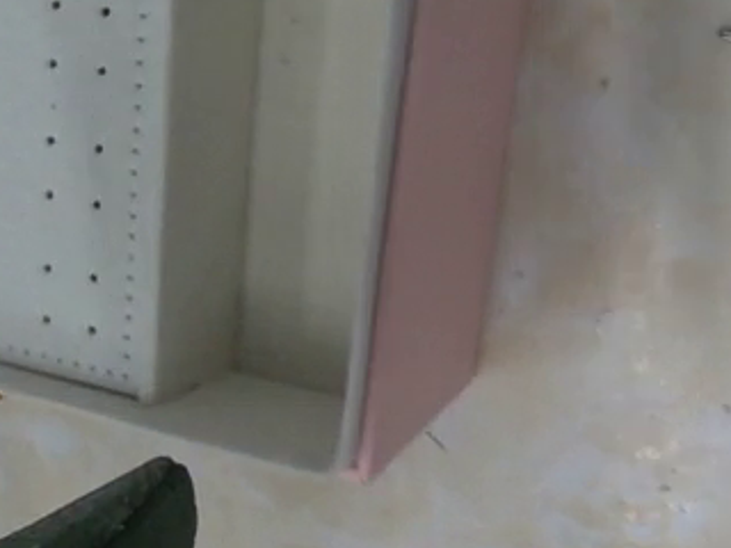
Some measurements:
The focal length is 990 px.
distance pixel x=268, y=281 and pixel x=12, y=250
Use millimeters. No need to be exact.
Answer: Approximately 57 millimetres.
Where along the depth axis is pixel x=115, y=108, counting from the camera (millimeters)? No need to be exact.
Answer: It's about 216 millimetres away.
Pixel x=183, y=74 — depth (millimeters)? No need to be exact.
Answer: Roughly 212 millimetres from the viewpoint.
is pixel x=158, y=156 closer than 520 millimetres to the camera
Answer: yes
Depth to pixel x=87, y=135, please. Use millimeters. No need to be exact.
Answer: 220 millimetres or so.
